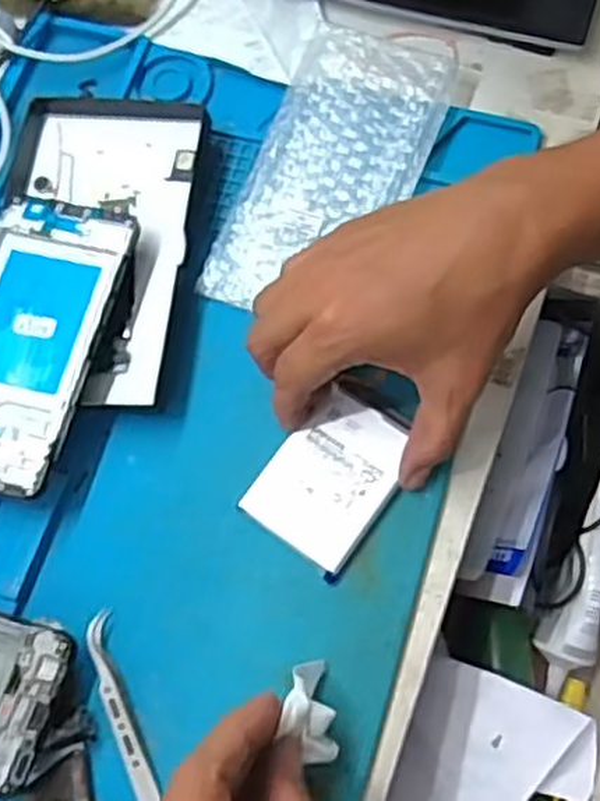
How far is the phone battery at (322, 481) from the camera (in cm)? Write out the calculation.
Edges: (383, 412), (284, 543)
True span ~ 8.3 cm
Span in pixels = sqrt((383 - 284)**2 + (543 - 412)**2) = 164 px
Focal length ~ 840 px
Depth = focal length * true span / span in pixels = 840 * 8.3 / 164 = 42.5 cm
